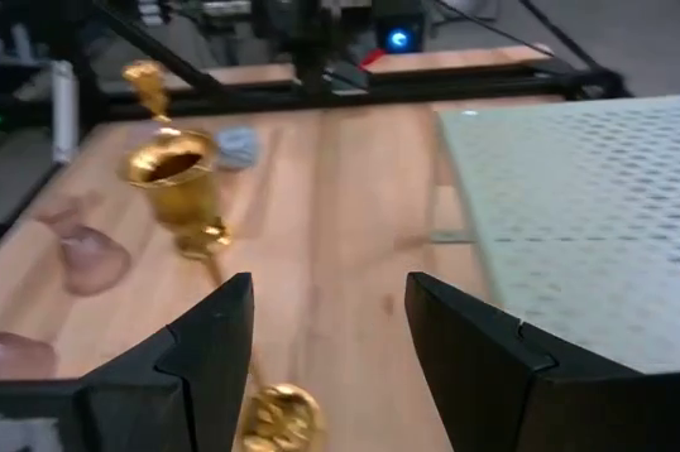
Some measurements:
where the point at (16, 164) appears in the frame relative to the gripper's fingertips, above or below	Above.
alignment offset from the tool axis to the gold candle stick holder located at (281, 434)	0.9 inches to the left, 7.3 inches down.
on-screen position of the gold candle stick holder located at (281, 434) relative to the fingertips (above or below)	Below.
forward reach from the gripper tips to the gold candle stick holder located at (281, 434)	4.8 inches.
